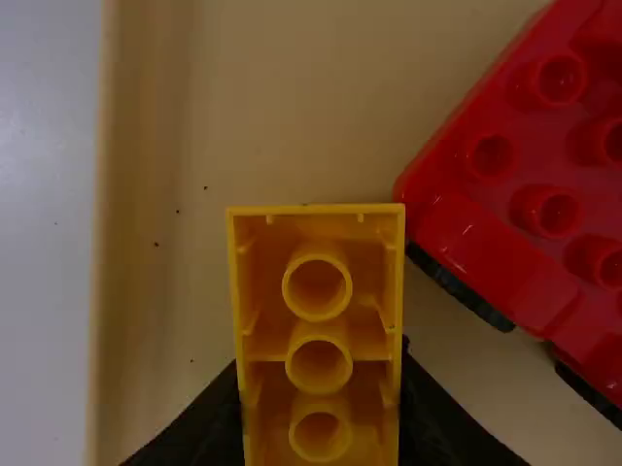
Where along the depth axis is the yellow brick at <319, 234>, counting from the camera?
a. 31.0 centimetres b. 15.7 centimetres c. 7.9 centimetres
c.
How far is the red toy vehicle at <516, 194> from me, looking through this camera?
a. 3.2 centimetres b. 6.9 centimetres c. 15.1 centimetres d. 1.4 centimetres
b.
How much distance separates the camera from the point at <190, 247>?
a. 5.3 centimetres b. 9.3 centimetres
b.
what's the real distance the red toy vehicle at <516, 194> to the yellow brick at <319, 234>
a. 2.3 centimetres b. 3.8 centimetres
b.
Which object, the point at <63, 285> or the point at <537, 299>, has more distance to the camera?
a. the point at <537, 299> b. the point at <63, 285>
b.
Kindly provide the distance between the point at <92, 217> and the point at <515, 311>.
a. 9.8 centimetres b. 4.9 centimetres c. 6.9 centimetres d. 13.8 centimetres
a.
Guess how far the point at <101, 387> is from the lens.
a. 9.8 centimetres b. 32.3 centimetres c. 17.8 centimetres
a.
